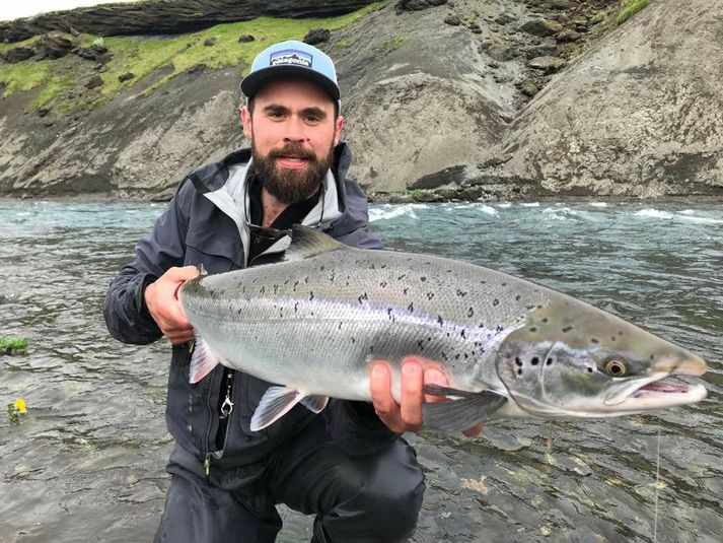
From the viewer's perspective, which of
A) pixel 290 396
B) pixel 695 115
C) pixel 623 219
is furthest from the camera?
pixel 695 115

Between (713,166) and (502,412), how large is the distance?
83.9 feet

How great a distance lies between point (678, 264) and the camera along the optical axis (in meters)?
10.5

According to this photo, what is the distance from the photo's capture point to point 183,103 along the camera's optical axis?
133ft

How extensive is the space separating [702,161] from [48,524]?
26.8 meters

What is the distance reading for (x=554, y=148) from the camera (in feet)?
87.1

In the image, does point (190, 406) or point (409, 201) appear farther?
point (409, 201)

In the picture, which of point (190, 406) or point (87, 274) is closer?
point (190, 406)

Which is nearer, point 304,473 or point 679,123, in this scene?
point 304,473

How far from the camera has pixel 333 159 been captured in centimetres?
361

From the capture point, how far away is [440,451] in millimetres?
4488

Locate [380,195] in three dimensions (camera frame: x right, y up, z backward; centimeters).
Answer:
(99, 392, -2842)

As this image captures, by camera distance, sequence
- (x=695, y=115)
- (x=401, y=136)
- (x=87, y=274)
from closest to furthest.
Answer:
(x=87, y=274) < (x=695, y=115) < (x=401, y=136)

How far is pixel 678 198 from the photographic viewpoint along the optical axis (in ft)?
73.9

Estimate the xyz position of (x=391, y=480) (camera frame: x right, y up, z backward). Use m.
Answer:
(0.16, -1.12, -2.97)

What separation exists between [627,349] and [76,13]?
76932 mm

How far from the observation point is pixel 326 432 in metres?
3.14

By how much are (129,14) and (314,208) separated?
6948cm

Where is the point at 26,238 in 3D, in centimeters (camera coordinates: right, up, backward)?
(-1017, 102, -1677)

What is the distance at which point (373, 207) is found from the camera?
23.1 meters

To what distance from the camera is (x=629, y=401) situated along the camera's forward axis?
6.97ft

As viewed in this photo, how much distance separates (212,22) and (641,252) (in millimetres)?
58489

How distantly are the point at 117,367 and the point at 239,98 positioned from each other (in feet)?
117
